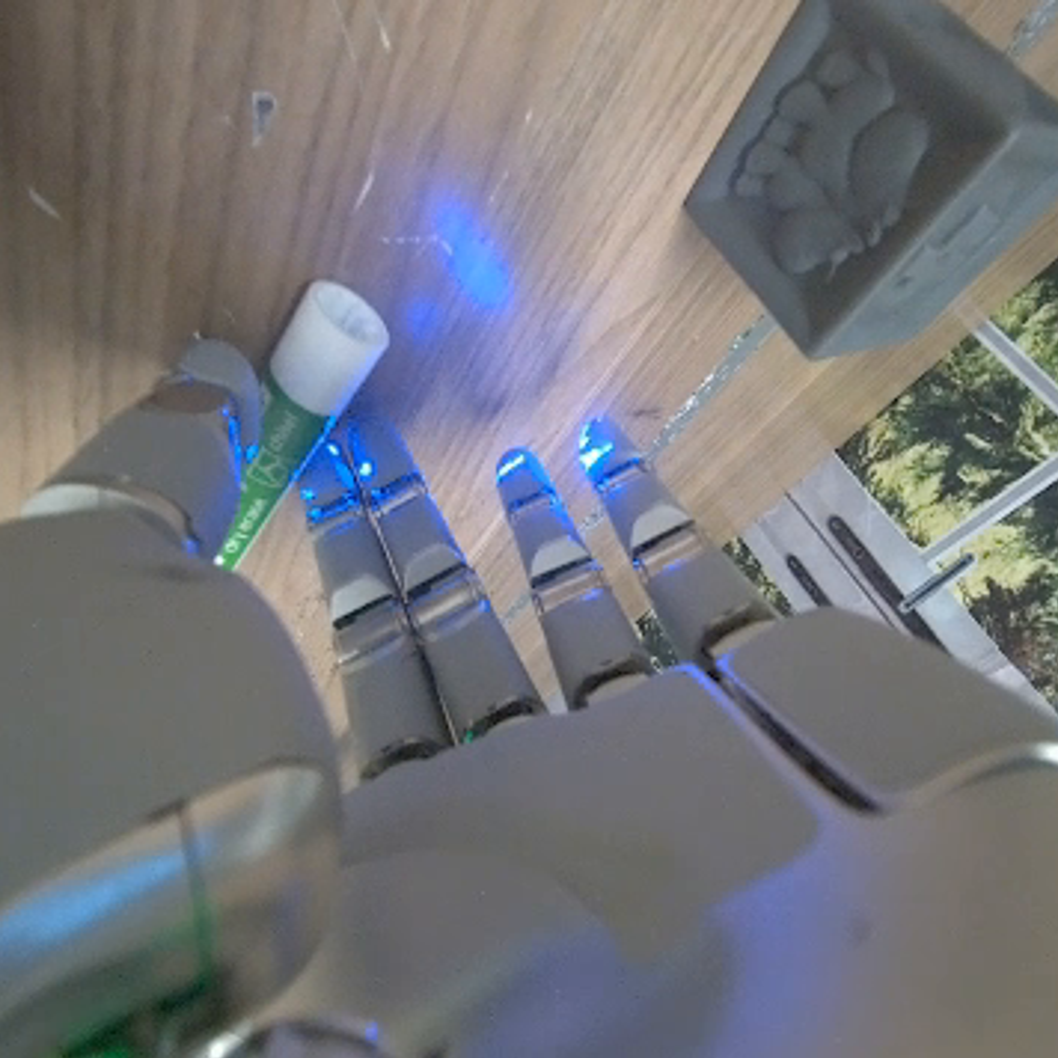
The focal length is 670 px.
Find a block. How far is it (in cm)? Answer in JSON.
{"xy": [887, 156], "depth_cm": 13.6}
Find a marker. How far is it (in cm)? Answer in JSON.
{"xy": [307, 367], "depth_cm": 13.5}
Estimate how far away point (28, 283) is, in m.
0.108
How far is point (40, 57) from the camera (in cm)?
8.7
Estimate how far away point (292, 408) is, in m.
0.139
